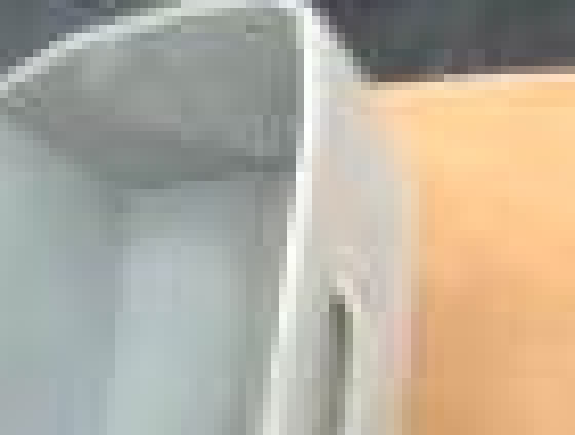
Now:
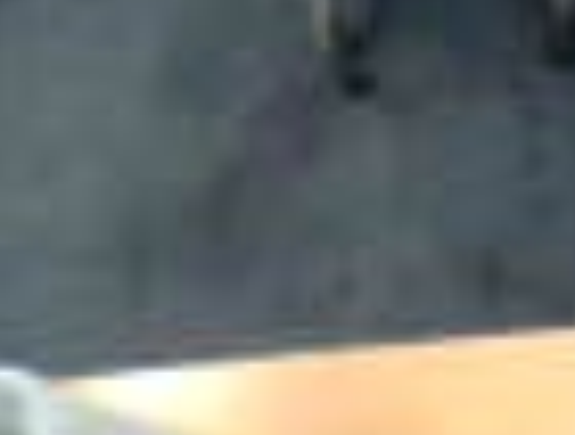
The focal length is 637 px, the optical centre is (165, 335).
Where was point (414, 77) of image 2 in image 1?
out of view
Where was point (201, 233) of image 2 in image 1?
hidden
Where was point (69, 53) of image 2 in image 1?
out of view
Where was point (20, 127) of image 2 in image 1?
out of view
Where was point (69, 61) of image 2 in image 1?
out of view
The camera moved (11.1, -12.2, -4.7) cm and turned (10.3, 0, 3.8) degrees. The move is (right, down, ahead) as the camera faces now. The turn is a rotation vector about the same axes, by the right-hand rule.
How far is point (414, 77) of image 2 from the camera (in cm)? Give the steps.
In image 1: out of view, so can't triangulate
Depth ~ 121.3 cm
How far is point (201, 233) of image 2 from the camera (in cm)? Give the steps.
In image 1: hidden, so can't triangulate
Depth ~ 141.8 cm
